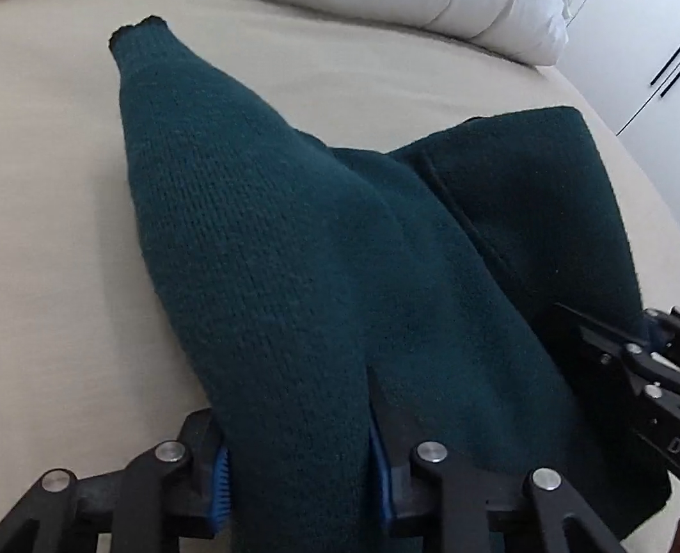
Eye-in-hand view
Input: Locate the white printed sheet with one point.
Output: This photo doesn't show any white printed sheet.
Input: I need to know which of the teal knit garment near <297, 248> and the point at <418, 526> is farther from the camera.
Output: Looks like the teal knit garment near <297, 248>.
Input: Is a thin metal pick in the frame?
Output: nope
